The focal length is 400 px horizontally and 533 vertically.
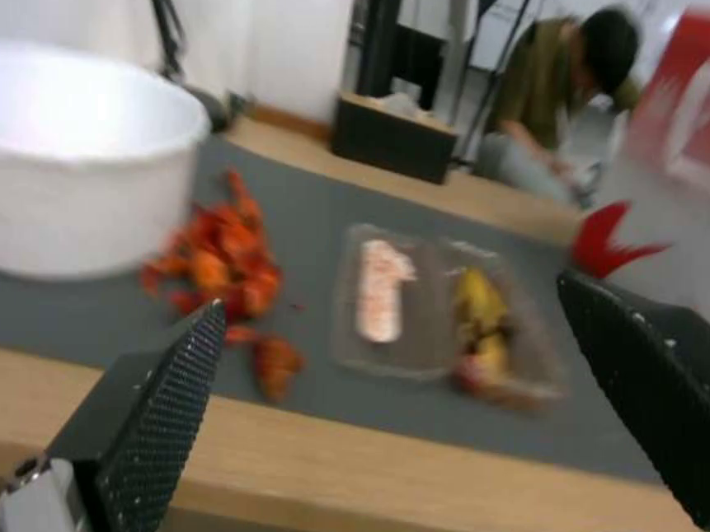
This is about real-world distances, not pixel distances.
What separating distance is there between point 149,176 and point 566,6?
9.102 feet

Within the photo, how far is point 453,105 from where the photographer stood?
8.497 ft

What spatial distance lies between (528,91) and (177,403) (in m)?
1.897

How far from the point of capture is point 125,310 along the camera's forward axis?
31.9 cm

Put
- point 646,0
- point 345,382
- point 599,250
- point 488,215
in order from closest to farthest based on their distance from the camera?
point 345,382 < point 599,250 < point 488,215 < point 646,0

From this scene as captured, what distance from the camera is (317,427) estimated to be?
0.940 feet

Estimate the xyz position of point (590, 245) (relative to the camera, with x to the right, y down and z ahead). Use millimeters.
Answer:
(367, -24, 622)

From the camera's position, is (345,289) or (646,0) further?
(646,0)

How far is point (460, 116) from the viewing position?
2.606 m

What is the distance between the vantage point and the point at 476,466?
297 millimetres

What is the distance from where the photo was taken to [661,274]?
1.725ft

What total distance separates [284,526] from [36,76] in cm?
42.2

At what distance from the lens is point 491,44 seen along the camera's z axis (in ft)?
7.889

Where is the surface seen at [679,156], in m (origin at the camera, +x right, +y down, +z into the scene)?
(0.414, -0.104, 0.505)

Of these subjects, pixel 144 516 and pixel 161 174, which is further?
pixel 161 174

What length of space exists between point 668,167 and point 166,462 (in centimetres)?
63.5

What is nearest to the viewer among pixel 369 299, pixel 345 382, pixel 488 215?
pixel 345 382

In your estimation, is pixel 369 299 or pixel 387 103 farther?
pixel 387 103

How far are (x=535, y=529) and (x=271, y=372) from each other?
19.7 cm

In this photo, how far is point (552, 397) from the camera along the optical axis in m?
0.372

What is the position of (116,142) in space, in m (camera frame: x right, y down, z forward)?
(-0.266, -0.104, 0.443)

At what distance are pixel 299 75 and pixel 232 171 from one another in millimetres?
295

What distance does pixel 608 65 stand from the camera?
150.9 cm
